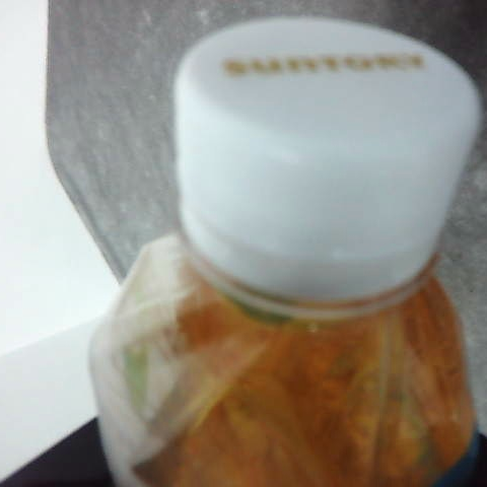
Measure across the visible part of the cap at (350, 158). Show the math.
Real size ≈ 15.6 cm
Opposite edges: (178, 158), (465, 158)
Size in the image = 465 - 178 = 287 px
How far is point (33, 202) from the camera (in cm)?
77.0
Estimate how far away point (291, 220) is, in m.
0.238
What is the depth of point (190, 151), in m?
0.254
